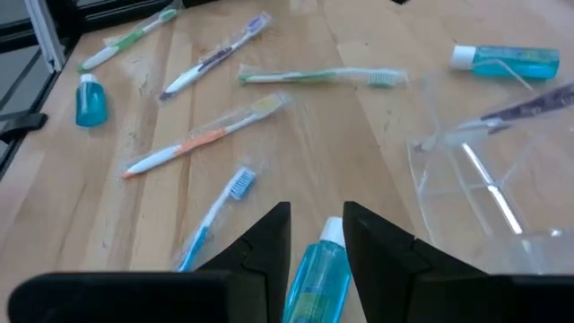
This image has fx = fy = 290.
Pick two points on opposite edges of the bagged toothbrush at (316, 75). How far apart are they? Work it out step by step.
Physical size ≈ 20.0 cm
Edge pixels: (238, 74), (407, 78)
Apparent size = √((407 - 238)² + (78 - 74)²) = 169 px
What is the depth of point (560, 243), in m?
0.20
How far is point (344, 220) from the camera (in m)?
0.10
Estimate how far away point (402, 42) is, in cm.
35.2
